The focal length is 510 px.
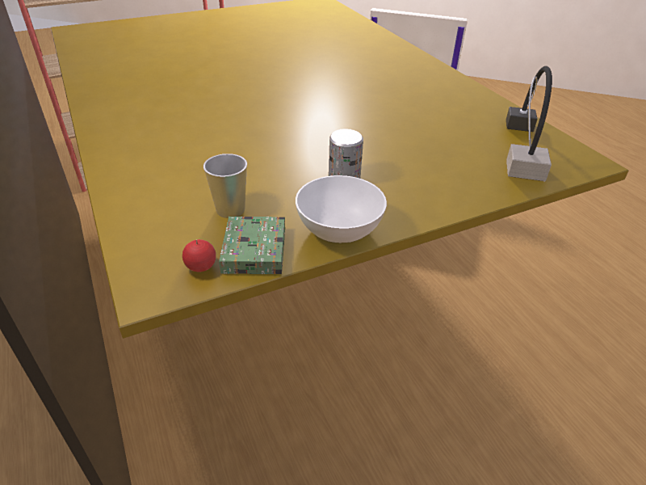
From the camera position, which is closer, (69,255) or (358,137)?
(358,137)

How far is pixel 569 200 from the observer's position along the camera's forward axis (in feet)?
8.709

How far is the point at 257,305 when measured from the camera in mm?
2047

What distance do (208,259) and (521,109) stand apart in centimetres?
95.5

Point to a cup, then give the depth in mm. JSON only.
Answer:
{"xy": [227, 186], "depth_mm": 1003}

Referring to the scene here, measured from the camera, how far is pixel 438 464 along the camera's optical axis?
1559 mm

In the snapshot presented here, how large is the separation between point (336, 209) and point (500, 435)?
103.3cm

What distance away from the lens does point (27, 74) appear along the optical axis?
6.445 feet

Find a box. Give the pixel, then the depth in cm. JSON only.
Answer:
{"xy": [253, 246], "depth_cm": 95.0}

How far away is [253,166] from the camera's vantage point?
122.3cm

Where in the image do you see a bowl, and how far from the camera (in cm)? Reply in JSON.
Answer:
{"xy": [340, 208], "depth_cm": 107.7}

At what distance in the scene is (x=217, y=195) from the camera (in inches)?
40.29

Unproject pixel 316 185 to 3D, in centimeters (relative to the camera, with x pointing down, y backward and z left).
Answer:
(-11.7, -105.6, 1.4)

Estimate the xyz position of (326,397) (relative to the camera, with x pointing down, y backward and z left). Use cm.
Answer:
(52.1, -173.0, -1.2)

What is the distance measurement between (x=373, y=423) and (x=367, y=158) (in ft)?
2.910

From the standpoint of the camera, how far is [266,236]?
0.972m

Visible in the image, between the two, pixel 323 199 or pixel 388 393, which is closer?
pixel 323 199

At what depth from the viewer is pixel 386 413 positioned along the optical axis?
1.688 meters

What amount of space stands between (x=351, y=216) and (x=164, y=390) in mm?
1055

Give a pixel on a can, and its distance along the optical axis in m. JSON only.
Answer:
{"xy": [346, 153], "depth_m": 1.101}

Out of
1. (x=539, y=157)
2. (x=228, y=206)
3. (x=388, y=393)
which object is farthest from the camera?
(x=388, y=393)
